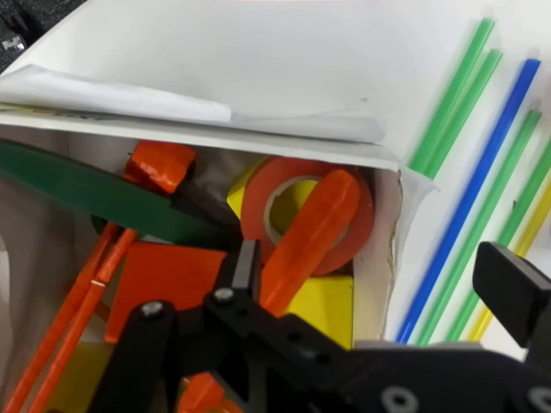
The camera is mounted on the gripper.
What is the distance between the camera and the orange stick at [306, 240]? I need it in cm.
Close to 16.6cm.
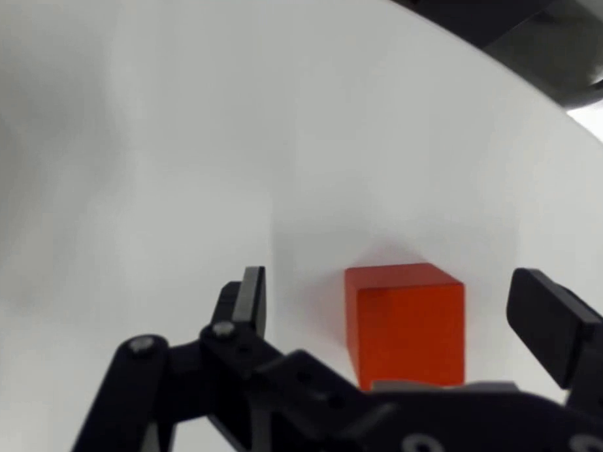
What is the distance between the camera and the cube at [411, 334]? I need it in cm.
Close to 20.5cm.
